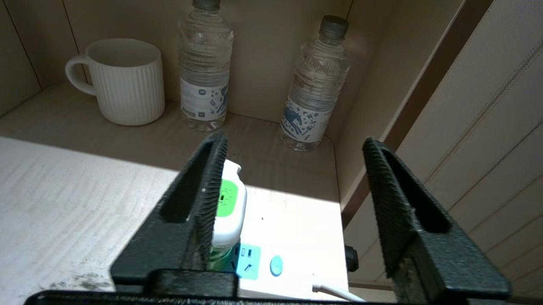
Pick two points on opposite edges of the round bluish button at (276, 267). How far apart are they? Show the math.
Physical size ≈ 2.0 cm
Edge pixels: (276, 255), (276, 276)
Size in pixels = 276 - 255 = 21 px
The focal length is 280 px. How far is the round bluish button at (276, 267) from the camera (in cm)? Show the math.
Depth = focal length · physical size / size in pixels = 280 · 2.0 / 21 = 26.7 cm
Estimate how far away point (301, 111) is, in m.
0.362
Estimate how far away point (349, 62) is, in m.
0.362
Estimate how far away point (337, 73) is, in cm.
32.6
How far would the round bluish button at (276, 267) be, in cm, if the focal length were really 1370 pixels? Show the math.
Depth = focal length · physical size / size in pixels = 1370 · 2.0 / 21 = 130.5 cm
